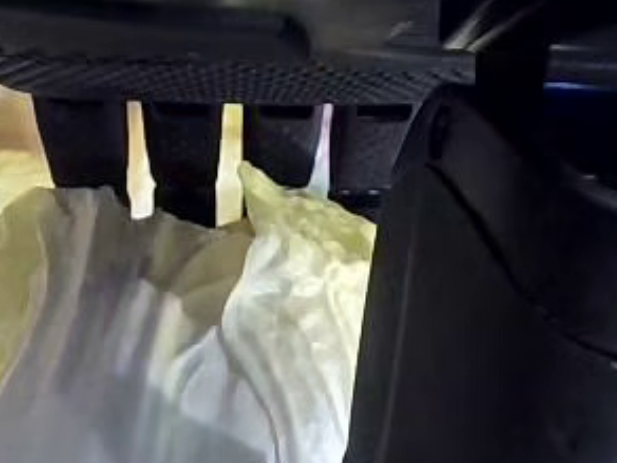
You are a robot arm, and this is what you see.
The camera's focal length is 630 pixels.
If I'm looking through this camera, how far away is the point at (301, 339)?
10.2 centimeters

If I'm looking through this camera, how far away is the point at (284, 428)?
8.8 centimeters

If I'm looking through this camera, how far away is the point at (320, 275)?
11.7 centimeters

If I'm looking through this camera, how far away is the point at (51, 212)?
12.0 centimeters

If I'm looking through this camera, how far away is the point at (85, 149)?
11.8 centimeters

